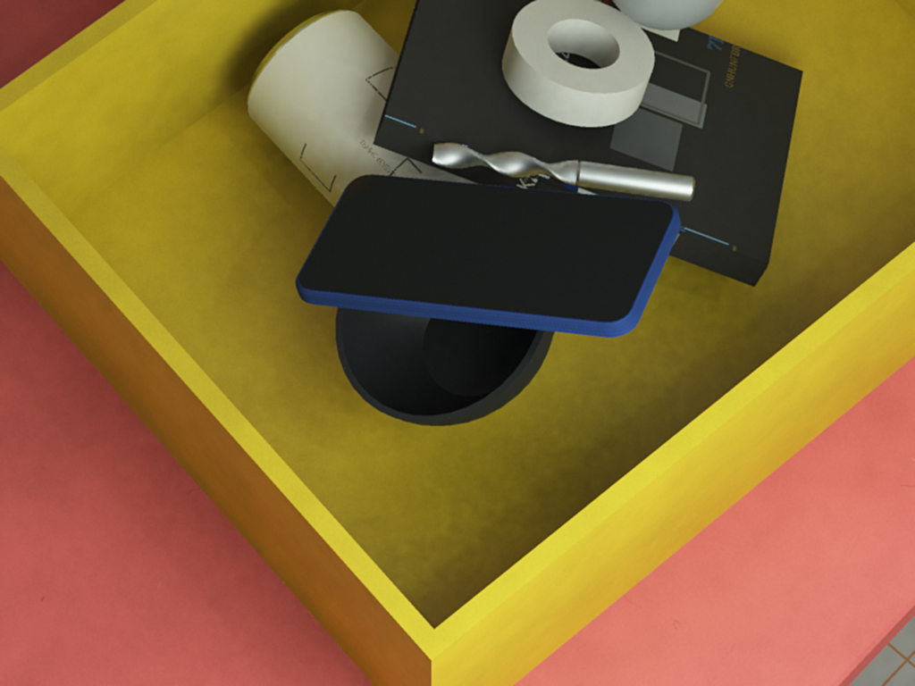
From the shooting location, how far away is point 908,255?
120.8cm

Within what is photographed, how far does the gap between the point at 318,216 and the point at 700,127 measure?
173mm

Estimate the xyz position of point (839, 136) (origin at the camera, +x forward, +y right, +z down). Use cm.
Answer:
(136.3, 17.2, -9.3)

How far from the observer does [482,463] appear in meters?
1.297

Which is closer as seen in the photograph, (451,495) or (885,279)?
(885,279)

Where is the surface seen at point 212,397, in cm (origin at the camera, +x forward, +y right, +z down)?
(118.1, -9.6, 2.1)

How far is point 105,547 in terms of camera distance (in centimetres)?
128.3

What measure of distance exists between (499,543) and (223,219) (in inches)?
7.67

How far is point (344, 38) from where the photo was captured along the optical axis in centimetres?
130.8

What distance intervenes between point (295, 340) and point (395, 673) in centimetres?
18.0

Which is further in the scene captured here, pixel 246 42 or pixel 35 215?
pixel 246 42

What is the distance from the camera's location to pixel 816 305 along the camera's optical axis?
52.29 inches

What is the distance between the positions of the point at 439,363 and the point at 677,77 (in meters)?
0.173

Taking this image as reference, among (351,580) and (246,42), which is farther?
(246,42)

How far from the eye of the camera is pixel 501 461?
1297mm

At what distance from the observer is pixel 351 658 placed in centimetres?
126.2

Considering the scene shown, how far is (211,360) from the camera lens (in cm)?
131.6

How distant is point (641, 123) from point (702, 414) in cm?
17.8

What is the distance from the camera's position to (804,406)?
125.1cm

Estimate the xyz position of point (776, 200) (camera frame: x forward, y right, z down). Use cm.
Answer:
(130.6, 13.7, -6.1)

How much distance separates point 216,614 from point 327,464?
8.1 centimetres
